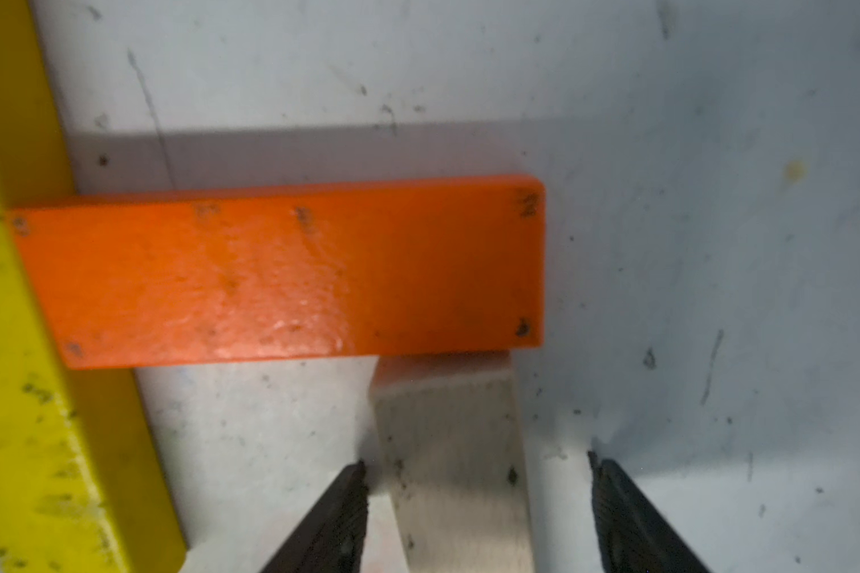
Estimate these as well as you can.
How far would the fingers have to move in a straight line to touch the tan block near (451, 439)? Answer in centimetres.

2.4

